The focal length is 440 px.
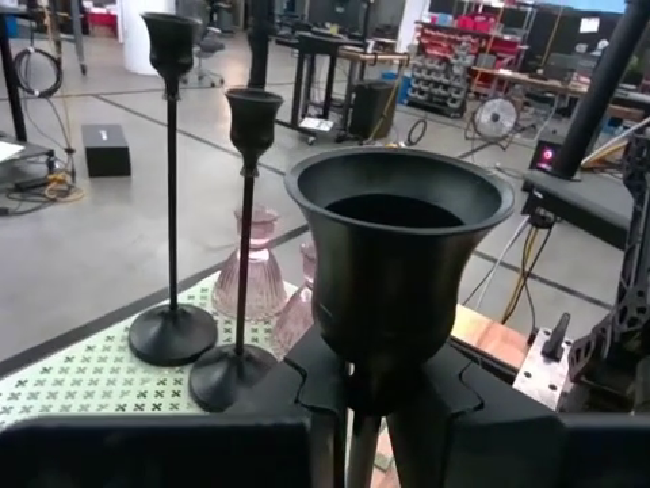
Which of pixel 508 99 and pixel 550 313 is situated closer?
pixel 550 313

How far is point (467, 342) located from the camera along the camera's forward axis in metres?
0.638

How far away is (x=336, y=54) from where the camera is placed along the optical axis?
3.587 meters

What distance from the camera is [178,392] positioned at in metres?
0.310

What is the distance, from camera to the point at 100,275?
77.24 inches

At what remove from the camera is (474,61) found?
4.803 meters

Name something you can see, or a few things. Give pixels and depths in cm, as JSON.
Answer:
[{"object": "slim black candlestick", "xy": [398, 237], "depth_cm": 6.3}]

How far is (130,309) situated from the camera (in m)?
1.795

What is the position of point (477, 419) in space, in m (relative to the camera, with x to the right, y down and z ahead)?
(0.020, 0.023, 0.056)

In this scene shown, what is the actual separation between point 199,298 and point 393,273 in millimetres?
367

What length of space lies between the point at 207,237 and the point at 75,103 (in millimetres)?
2515

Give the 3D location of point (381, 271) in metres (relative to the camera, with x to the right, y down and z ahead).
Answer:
(0.009, 0.004, 0.068)

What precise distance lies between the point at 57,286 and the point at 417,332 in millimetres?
2121

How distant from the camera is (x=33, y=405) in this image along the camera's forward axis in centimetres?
28.2

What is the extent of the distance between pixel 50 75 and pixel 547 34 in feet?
14.980

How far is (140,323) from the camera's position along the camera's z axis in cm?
34.7

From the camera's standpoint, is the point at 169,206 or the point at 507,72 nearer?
the point at 169,206

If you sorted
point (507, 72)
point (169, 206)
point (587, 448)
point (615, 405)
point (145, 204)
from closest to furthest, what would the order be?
1. point (587, 448)
2. point (169, 206)
3. point (615, 405)
4. point (145, 204)
5. point (507, 72)
